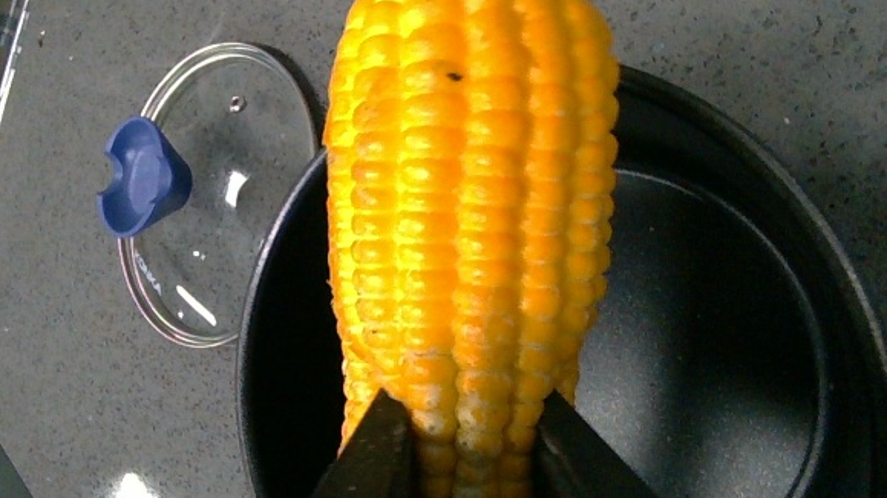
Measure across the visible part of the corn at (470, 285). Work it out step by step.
Actual size ≈ 4.1 cm
Edge pixels: (331, 285), (604, 285)
Size in the image = 604 - 331 = 273 px
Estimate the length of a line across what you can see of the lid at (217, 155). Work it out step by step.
Actual size ≈ 17.2 cm
Edge pixels: (148, 320), (263, 49)
Size in the image = sqrt((263 - 148)^2 + (320 - 49)^2) = 294 px
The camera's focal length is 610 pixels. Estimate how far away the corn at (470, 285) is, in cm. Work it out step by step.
Distance from the camera = focal length * actual size / size in the image = 610 * 4.1 / 273 = 9.2 cm
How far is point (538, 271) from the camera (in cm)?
8.4
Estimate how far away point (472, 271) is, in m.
0.08
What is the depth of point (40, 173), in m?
0.48
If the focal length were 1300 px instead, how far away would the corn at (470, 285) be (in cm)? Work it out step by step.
Distance from the camera = focal length * actual size / size in the image = 1300 * 4.1 / 273 = 19.5 cm
